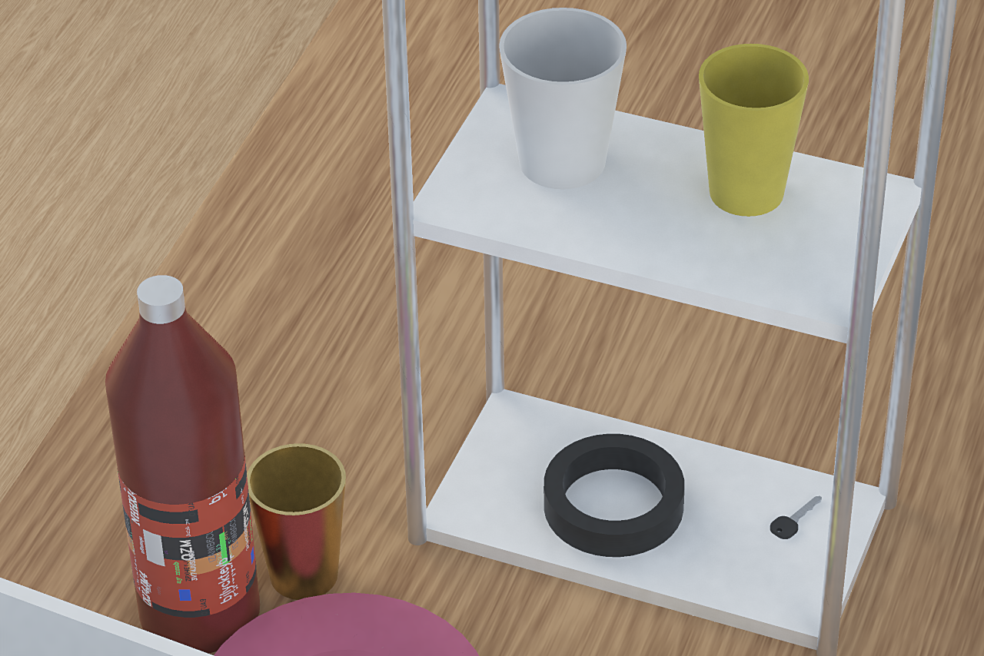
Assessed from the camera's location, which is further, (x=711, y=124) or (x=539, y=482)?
(x=539, y=482)

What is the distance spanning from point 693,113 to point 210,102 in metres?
1.410

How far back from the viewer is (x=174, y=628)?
202.0 cm

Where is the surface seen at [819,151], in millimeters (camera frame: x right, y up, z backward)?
(281, 152, -2444)

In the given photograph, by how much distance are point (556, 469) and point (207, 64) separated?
1837 millimetres

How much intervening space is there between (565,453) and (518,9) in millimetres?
612

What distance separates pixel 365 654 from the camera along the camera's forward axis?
6.654ft

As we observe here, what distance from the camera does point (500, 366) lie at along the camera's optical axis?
219.2 cm

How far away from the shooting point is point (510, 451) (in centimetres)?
216.3

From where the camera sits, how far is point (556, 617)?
2.057m

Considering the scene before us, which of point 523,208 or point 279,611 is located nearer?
point 523,208

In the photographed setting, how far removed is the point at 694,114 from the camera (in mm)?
2485

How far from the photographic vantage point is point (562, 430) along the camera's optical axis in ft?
7.148

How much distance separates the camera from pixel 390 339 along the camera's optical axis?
2.277m

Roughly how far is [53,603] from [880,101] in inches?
23.53

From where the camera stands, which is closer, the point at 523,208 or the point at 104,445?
the point at 523,208

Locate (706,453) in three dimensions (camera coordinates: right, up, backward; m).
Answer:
(0.163, -0.095, -2.158)
